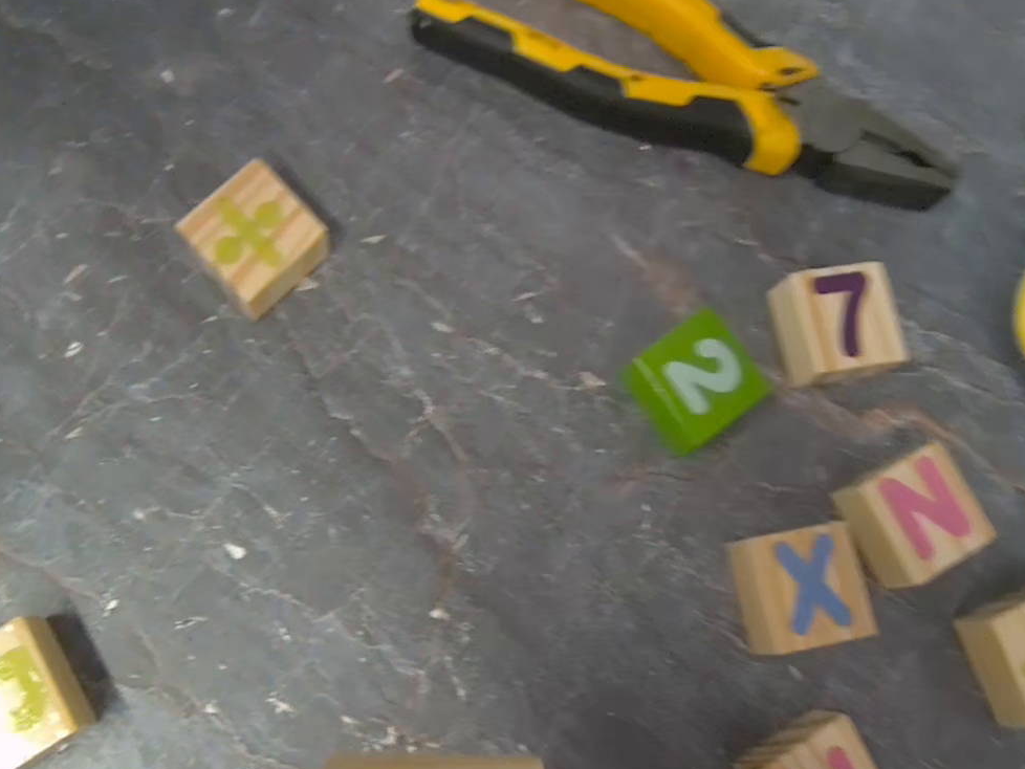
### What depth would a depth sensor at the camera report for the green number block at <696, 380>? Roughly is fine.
20 cm

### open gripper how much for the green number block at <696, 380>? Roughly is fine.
3 cm

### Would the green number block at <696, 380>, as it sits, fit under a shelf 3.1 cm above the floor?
Yes

